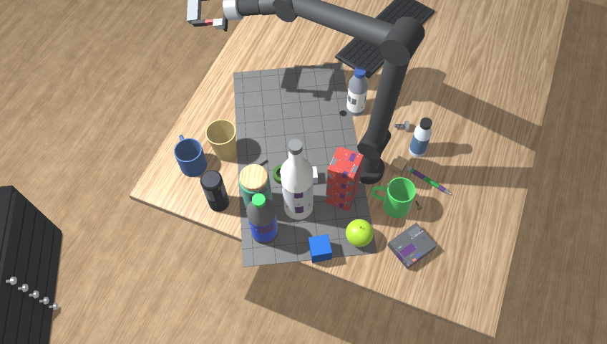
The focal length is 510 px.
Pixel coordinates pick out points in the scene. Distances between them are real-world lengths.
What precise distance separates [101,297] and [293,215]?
1148mm

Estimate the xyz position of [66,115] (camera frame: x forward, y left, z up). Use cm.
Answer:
(249.6, 114.8, 27.3)

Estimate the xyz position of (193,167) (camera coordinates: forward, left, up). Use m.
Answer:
(1.358, 0.290, 0.012)

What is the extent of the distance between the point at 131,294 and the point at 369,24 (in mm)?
1556

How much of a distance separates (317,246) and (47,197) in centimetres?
156.3

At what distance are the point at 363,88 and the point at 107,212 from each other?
1385 millimetres

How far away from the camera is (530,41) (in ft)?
5.328

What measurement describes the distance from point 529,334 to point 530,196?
0.599 metres

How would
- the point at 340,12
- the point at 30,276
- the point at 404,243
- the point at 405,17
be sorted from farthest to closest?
the point at 30,276 → the point at 404,243 → the point at 340,12 → the point at 405,17

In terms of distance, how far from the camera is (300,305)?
202.8cm

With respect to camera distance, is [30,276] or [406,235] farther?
[30,276]

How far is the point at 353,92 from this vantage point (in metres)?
1.400

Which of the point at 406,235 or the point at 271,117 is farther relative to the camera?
the point at 271,117

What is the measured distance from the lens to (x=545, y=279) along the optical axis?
206.5 centimetres

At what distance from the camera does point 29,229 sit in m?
1.904

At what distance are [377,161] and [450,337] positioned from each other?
99.5cm

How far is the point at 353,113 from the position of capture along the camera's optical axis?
4.856 ft

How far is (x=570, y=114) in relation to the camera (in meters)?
2.459

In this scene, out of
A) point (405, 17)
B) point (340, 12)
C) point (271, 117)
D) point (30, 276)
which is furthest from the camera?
point (30, 276)

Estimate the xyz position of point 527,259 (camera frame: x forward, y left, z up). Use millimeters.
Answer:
(2108, -919, -356)

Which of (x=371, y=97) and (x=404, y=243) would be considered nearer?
(x=404, y=243)

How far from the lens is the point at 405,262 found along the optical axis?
1.249m

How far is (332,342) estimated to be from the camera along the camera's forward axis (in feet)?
6.418
